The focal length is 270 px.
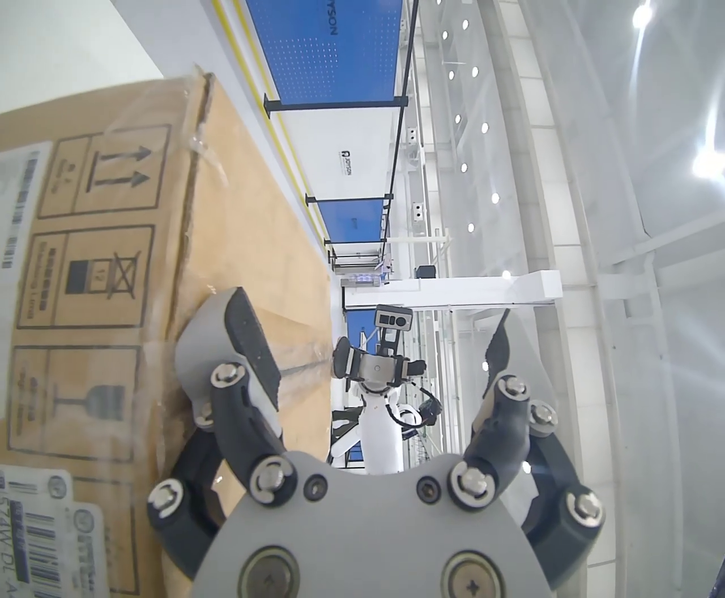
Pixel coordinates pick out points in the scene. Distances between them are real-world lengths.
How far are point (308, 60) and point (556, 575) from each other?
2.441m

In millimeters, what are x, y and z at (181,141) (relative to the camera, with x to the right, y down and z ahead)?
(-64, -54, 89)

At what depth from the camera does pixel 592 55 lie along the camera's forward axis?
12.551ft

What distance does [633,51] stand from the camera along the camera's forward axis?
321.3 centimetres

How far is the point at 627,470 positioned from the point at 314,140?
6.248 meters

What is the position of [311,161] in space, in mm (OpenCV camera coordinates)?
(-578, -1407, 2721)

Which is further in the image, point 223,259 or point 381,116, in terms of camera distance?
point 381,116

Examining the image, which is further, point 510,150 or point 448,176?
point 448,176

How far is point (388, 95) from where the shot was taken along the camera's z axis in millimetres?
1974

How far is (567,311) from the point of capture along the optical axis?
4273mm

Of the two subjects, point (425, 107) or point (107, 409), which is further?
point (425, 107)

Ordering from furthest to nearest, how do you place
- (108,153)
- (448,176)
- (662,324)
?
1. (448,176)
2. (662,324)
3. (108,153)

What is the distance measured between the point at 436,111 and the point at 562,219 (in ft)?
14.812

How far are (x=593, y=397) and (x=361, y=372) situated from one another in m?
5.355

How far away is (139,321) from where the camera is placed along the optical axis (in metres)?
0.078

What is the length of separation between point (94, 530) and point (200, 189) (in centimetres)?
10.8

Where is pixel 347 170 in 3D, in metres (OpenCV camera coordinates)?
(-0.216, -1.364, 2.821)

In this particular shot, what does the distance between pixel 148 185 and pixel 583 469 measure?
581.5 centimetres

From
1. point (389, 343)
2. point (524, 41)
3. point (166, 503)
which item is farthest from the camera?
point (524, 41)

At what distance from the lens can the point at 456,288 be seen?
5.357 m

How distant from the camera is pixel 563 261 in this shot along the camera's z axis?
436.0 cm

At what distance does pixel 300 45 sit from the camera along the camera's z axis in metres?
1.663

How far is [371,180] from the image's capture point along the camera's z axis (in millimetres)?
2967
